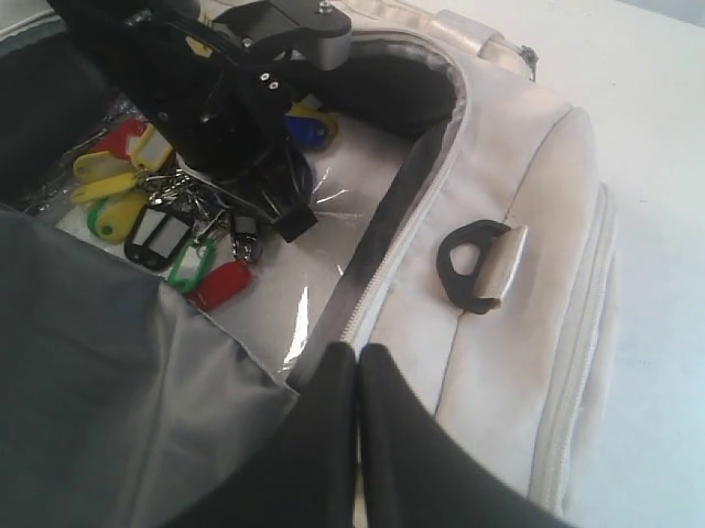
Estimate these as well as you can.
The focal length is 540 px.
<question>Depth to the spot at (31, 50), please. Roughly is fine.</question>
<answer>approximately 36 centimeters</answer>
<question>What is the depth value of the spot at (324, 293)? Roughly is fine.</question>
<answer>approximately 40 centimeters</answer>
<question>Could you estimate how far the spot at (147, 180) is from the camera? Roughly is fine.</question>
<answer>approximately 39 centimeters</answer>
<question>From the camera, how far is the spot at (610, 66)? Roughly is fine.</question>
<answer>approximately 53 centimeters</answer>
